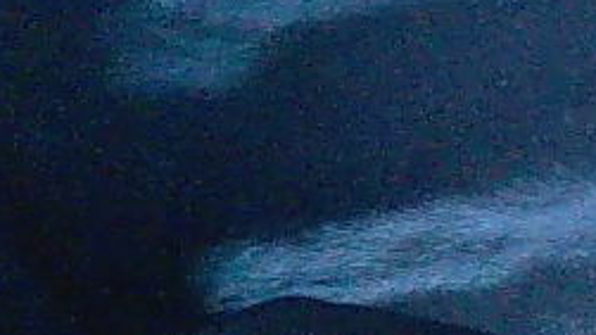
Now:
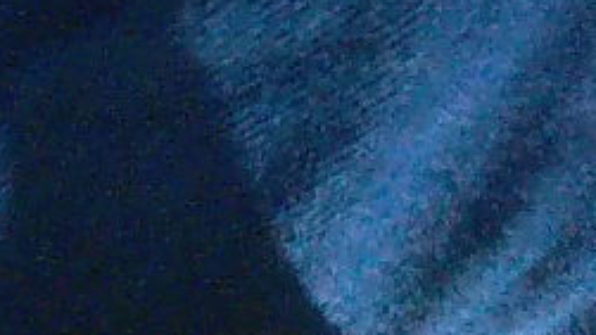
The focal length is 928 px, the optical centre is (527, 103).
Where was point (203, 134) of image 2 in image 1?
moved
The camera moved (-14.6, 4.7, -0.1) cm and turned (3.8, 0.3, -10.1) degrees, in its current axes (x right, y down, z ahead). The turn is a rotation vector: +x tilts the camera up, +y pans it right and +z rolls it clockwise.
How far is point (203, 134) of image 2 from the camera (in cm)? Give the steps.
In image 1: it moved, so can't triangulate
Depth by eye ≈ 6.9 cm
